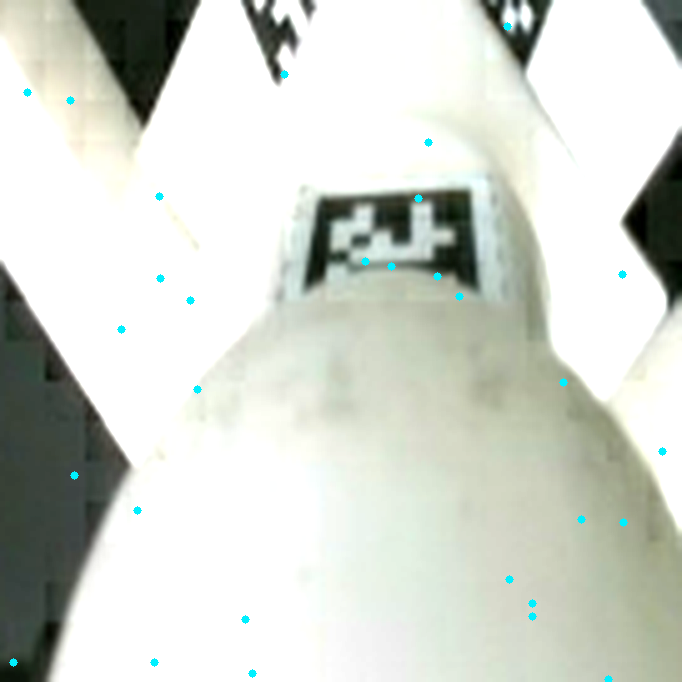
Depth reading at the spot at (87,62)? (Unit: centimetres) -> 17.4
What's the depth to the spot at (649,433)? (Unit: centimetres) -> 16.9
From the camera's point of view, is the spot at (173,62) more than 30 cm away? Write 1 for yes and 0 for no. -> 0
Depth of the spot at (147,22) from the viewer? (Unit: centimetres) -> 17.8
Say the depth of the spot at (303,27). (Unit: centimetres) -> 15.9
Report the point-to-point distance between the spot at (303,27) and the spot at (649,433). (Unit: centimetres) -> 8.7
